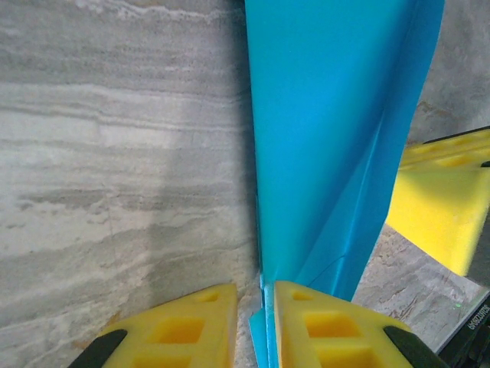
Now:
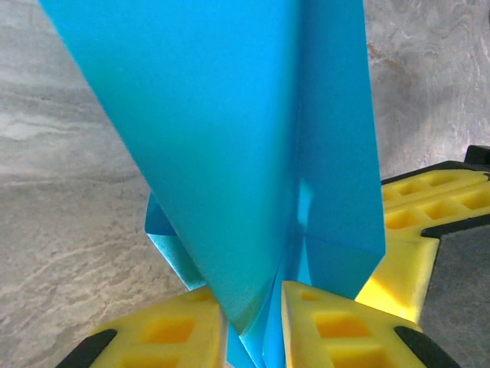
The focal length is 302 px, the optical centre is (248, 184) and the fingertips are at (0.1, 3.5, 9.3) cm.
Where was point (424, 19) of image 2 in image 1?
[470, 69]
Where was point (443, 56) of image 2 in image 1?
[487, 95]
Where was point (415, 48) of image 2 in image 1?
[462, 94]
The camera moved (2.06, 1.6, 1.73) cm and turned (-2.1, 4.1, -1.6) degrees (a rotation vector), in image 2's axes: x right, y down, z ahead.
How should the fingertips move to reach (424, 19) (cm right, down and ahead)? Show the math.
Same point in image 1: (470, 69)
Lens distortion: small
With the camera's turn undone = (470, 69) rotated by (2.1, -4.1, 1.6) degrees = (444, 68)
Disparity in y = 68 - 19 = 49 px
Pixels from centre = 68 - 184 = -116 px
Depth = (focal length * move down - pixels from centre * move ahead) / disparity = (302 * 1.6 - (-116) * 1.73) / 49 = (483.2 - (-200.68)) / 49 = 683.88 / 49 = 14.0 cm
Right of the camera: about 8.3 cm
Down from the camera: about -7.8 cm
Offset = (right, down, depth) - fingertips = (8.3, -7.8, 14.0) - (0.1, 3.5, 9.3) = (8.2, -11.3, 4.7) cm
Would the fingertips close on that exact spot? no
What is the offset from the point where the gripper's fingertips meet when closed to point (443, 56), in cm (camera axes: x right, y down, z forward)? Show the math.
Same point in image 1: (487, 95)
Lens distortion: small
With the camera's turn undone = (487, 95) rotated by (2.1, -4.1, 1.6) degrees = (458, 94)
Disparity in y = 94 - 56 = 38 px
Pixels from centre = 94 - 184 = -90 px
Depth = (focal length * move down - pixels from centre * move ahead) / disparity = (302 * 1.6 - (-90) * 1.73) / 38 = (483.2 - (-155.7)) / 38 = 638.9 / 38 = 16.8 cm
Right of the camera: about 11.0 cm
Down from the camera: about -7.2 cm
Offset = (right, down, depth) - fingertips = (11.0, -7.2, 16.8) - (0.1, 3.5, 9.3) = (10.9, -10.7, 7.5) cm
Would the fingertips close on that exact spot? no
